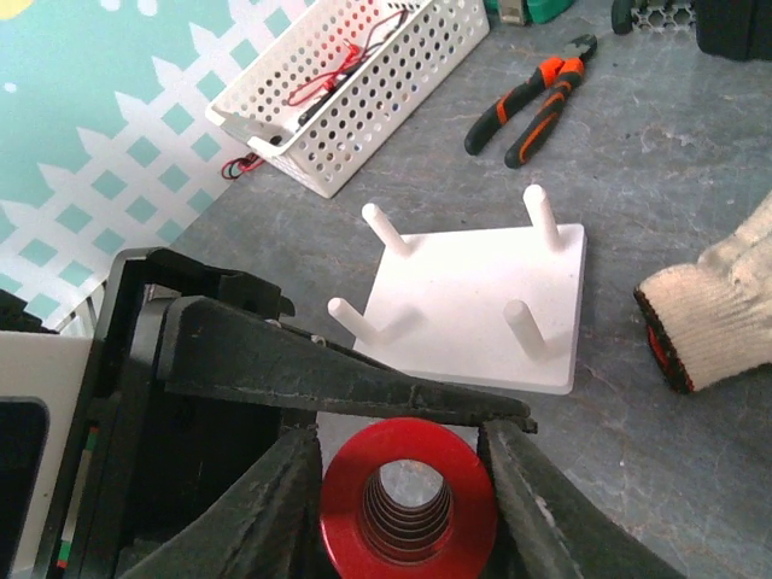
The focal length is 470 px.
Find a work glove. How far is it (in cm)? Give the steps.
Position in the image: (706, 308)
Opposite edges: (704, 252), (750, 368)
Apparent size = √((750 - 704)² + (368 - 252)²) = 125 px
Actual size ≈ 7.1 cm
Depth = focal length × actual size / apparent size = 470 × 7.1 / 125 = 26.7 cm
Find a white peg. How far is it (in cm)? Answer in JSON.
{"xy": [374, 216], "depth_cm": 34.0}
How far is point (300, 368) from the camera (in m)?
0.104
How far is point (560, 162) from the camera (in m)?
0.377
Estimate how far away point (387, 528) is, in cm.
8.8
